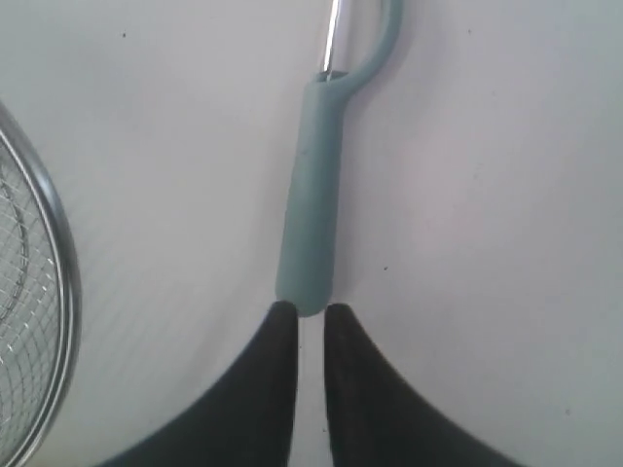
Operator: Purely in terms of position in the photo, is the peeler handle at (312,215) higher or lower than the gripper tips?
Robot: higher
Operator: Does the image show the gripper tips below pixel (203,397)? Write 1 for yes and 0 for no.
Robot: 0
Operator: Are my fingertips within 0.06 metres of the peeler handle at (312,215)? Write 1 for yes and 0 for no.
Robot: 0
